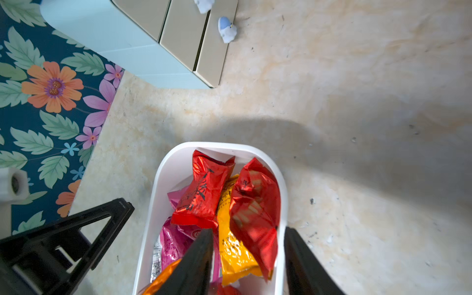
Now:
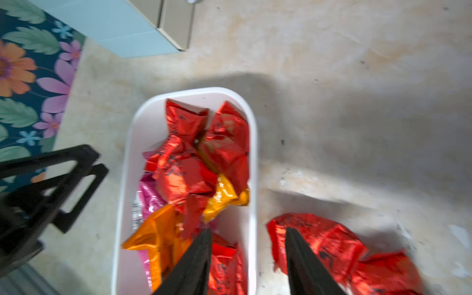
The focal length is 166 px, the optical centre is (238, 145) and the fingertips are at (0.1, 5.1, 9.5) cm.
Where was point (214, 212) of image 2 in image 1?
[233, 274]
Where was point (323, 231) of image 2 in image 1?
out of view
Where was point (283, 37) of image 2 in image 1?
[319, 86]
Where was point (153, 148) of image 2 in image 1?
[177, 187]
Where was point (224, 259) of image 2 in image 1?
out of view
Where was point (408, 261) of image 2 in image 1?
out of view
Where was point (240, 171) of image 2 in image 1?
[267, 249]
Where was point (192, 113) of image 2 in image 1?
[220, 164]
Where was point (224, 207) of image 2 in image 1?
[244, 272]
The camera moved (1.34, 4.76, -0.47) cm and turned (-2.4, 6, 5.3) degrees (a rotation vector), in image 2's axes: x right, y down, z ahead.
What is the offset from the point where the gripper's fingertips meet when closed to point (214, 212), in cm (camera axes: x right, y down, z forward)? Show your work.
Match in image 1: (233, 274)
Lens distortion: small
Corrected for the turn = (233, 274) rotated by (2.4, -6, -5.3) degrees = (227, 264)
Parallax in y = 264 - 212 = 52 px
Pixels from centre = 264 - 145 = 119 px
Depth = (focal length * move down - pixels from centre * move ahead) / parallax = (166 * 4.76 - 119 * (-0.47)) / 52 = (790.16 - (-55.93)) / 52 = 846.09 / 52 = 16.3 cm
Right of the camera ≈ -2.3 cm
Down from the camera ≈ 6.1 cm
From the fingertips = (right, down, depth) - fingertips = (-2.3, 6.1, 16.3) - (0.1, 5.1, 9.5) = (-2.4, 1.0, 6.8) cm
Would the fingertips close on that exact spot? no
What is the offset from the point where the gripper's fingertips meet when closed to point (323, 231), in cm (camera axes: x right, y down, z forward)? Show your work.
Match in image 1: out of view, so can't triangulate
Depth ≈ 15.3 cm
Right of the camera ≈ 7.9 cm
Down from the camera ≈ 7.4 cm
From the fingertips = (right, down, depth) - fingertips = (7.9, 7.4, 15.3) - (0.1, 5.1, 9.5) = (7.8, 2.3, 5.8) cm
Would the fingertips close on that exact spot? no
